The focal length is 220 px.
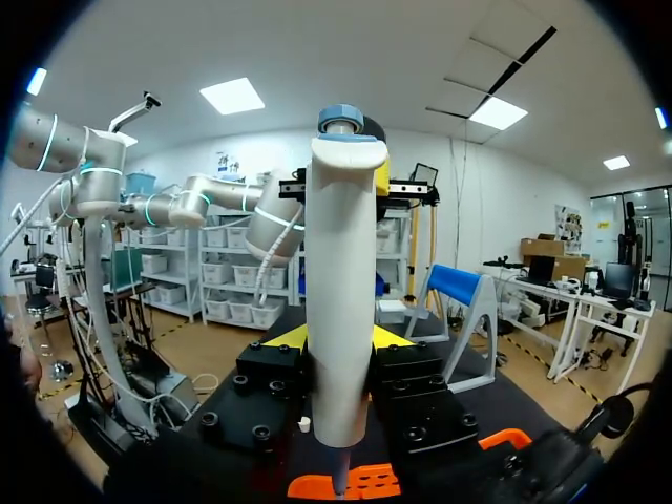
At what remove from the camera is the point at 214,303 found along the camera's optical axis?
218.5cm

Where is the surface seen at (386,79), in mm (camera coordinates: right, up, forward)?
(445, 1591, 1655)

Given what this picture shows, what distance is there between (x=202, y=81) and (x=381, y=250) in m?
2.60

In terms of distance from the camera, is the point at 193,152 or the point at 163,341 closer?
the point at 163,341

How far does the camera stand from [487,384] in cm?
35.7

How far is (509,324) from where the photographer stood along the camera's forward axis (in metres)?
1.51

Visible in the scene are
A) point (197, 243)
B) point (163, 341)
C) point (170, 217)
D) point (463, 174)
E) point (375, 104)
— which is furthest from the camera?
point (463, 174)

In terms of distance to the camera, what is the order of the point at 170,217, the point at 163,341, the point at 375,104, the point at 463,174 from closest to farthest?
the point at 170,217, the point at 163,341, the point at 375,104, the point at 463,174

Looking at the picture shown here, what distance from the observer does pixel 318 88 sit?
187.0 cm

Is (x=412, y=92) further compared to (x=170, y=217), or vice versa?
(x=412, y=92)

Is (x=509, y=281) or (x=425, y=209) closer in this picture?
(x=509, y=281)

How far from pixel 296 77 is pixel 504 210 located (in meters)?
3.25

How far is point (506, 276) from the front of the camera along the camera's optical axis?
1833 millimetres

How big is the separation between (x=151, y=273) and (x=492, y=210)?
5.02 metres

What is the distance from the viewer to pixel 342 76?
165.8 centimetres

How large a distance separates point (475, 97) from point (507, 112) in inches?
19.55

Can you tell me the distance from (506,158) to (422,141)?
61.13 inches

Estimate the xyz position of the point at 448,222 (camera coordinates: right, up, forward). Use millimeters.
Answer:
(1423, 306, 2659)

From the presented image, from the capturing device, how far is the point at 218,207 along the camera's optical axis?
2.24m

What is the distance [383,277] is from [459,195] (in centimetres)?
152.3

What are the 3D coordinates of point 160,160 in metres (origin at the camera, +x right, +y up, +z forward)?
(-3.242, 1.533, 2.775)

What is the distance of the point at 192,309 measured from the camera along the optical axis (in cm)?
228.8

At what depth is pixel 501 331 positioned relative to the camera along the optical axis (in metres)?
1.43
